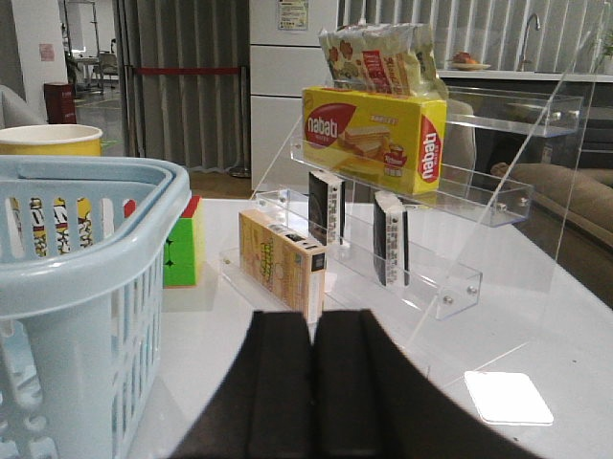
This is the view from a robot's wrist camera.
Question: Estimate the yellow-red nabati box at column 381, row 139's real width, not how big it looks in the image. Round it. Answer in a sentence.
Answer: To grasp the yellow-red nabati box at column 381, row 139, the gripper must open about 9 centimeters.

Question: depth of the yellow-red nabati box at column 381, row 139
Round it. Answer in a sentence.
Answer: The distance from the camera to the yellow-red nabati box at column 381, row 139 is 48 centimeters.

